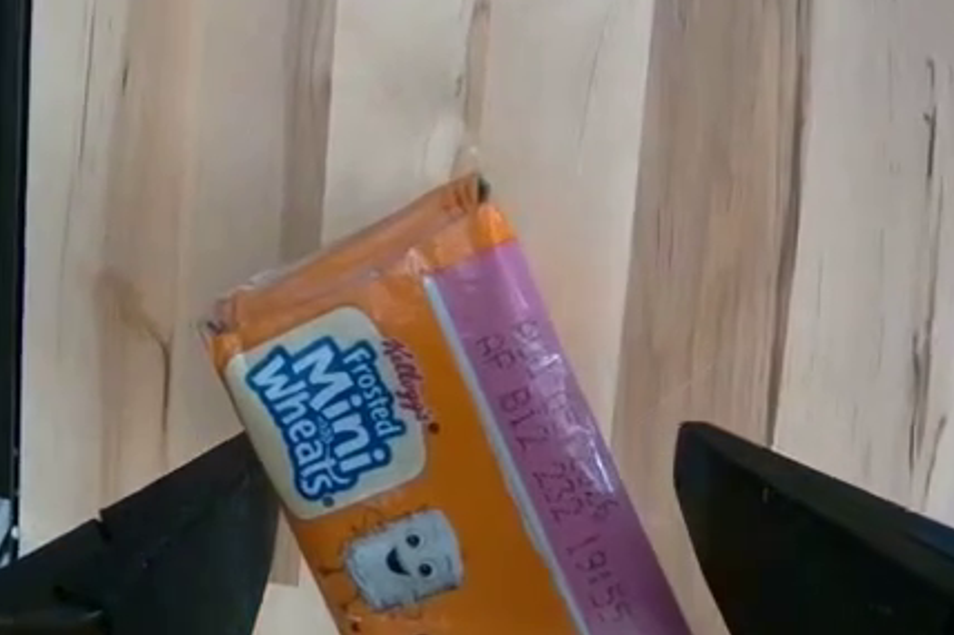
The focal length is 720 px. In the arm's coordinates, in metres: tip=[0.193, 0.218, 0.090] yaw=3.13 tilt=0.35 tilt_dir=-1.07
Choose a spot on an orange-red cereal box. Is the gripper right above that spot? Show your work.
Orange-red cereal box: at (388, 357)
Spot straight below the gripper: (488, 451)
Gap right in the image: about -0.010 m
Gap up in the image: about 0.017 m
Image right, in the arm's axes = (cos(yaw), sin(yaw)) = (cos(3.13), sin(3.13)) = (-1.000, 0.012)
Image up, in the arm's axes = (-sin(yaw), cos(yaw)) = (-0.012, -1.000)
Move = gap right * image right + gap up * image up = -0.010 * (-1.000, 0.012) + 0.017 * (-0.012, -1.000) = (0.010, -0.017) m
New position = tip + move = (0.193, 0.218) + (0.010, -0.017) = (0.203, 0.201) m
Length of the move = sqrt(0.010^2 + (-0.017)^2) = 0.01972 m
Lined up (within 0.02 m)? 0.01972 < 0.02, so yes
